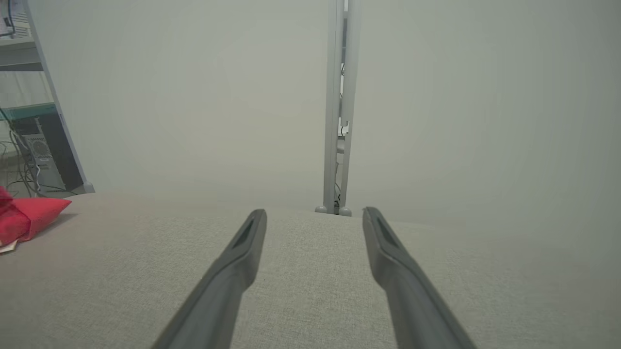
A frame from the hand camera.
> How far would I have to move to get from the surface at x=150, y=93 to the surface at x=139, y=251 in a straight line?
Measured point to point, the surface at x=150, y=93 and the surface at x=139, y=251 are 587 millimetres apart.
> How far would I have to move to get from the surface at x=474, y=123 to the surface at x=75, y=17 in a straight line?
Measured point to point, the surface at x=474, y=123 and the surface at x=75, y=17 are 1112 millimetres apart.
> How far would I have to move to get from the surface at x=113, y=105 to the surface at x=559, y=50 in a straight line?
Measured point to point, the surface at x=113, y=105 and the surface at x=559, y=50 are 1189 millimetres apart.
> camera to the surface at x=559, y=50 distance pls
The estimated depth of the surface at x=559, y=50 from the camera is 471 millimetres.
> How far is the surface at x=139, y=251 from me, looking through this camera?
The surface at x=139, y=251 sits 311 millimetres from the camera.
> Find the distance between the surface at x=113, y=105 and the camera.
In this image, the depth of the surface at x=113, y=105 is roughly 749 millimetres.
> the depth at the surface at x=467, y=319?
The estimated depth of the surface at x=467, y=319 from the camera is 230 millimetres.
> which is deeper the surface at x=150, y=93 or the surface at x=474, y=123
As for the surface at x=150, y=93 and the surface at x=474, y=123, the farther away is the surface at x=150, y=93.
